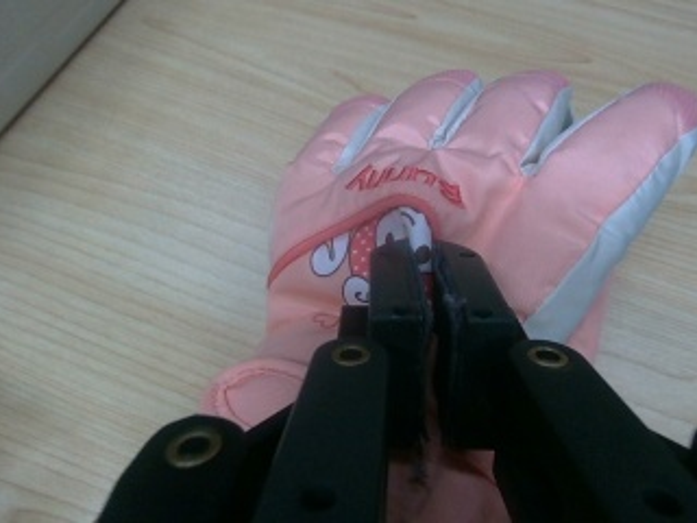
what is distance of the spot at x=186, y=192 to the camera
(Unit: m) About 0.217 metres.
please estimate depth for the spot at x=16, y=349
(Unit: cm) About 18.7 centimetres.
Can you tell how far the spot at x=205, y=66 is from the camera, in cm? About 25.2 centimetres.
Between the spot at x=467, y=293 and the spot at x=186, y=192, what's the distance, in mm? About 167 millimetres.
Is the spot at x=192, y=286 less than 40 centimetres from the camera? Yes.
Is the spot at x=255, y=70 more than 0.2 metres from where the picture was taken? Yes.
